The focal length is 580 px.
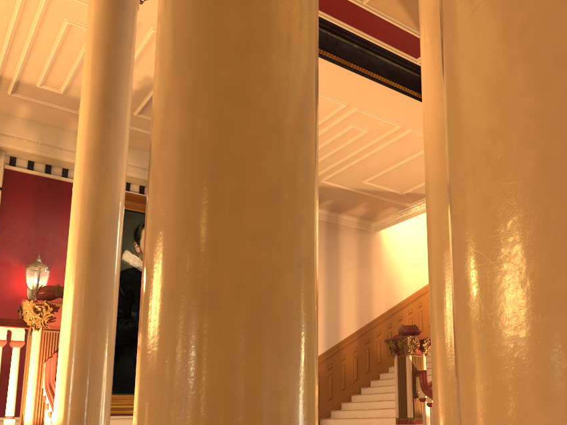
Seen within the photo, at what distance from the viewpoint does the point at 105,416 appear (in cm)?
388

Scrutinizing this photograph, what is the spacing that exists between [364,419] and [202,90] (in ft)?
30.4

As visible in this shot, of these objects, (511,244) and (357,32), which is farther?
(357,32)

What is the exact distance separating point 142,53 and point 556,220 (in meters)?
7.39

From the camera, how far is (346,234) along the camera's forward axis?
12.2 meters

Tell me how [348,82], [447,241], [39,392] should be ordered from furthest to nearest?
[348,82], [39,392], [447,241]

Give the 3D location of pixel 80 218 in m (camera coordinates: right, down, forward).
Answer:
(-1.39, 0.06, 4.24)

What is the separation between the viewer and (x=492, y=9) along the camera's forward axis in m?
0.50

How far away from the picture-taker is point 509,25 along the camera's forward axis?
47cm

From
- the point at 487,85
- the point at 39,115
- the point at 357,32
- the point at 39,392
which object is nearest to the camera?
the point at 487,85

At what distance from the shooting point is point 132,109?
8.52 meters

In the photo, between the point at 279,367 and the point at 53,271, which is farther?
the point at 53,271

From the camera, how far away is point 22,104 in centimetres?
851

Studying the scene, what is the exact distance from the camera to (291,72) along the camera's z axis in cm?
122

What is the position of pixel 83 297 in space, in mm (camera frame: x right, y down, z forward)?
(-1328, 576, 4042)

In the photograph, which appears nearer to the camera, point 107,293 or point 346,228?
point 107,293

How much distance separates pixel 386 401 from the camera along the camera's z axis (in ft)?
32.3

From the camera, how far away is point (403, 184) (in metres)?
10.7

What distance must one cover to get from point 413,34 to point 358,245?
636 cm

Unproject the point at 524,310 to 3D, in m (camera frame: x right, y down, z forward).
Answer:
(0.17, 0.07, 0.40)

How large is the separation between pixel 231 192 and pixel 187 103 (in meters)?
0.20

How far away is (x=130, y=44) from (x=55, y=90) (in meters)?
3.73

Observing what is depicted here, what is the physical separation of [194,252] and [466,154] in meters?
0.65
